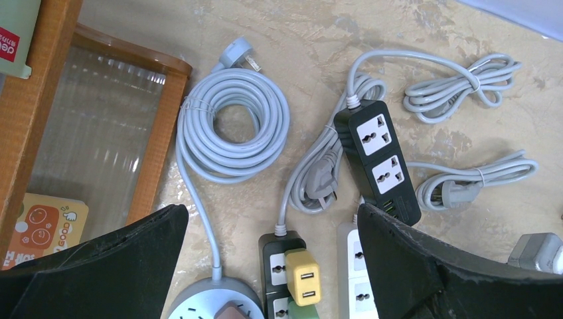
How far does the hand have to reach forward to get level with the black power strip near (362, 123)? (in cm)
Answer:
14.3 cm
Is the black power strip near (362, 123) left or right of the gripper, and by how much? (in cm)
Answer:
8.6 cm to the right
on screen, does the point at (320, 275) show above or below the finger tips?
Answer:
below
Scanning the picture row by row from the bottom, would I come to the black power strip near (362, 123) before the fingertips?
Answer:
no
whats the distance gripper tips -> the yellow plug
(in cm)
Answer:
14.0 cm
